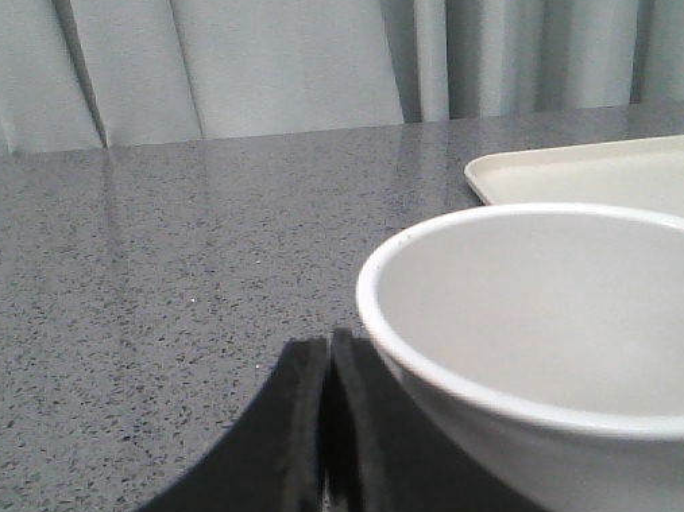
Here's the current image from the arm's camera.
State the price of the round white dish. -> The photo can't show what the dish cost, so I can't tell.
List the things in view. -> white round dish, pale tray, speckled grey surface, pale curtain-like backdrop, dark gripper
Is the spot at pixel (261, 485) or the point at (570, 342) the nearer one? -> The spot at pixel (261, 485)
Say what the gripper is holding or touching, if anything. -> can't tell for sure; possibly the white dish
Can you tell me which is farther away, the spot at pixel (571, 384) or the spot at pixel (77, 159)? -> The spot at pixel (77, 159)
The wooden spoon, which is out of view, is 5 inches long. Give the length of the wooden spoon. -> 5 inches
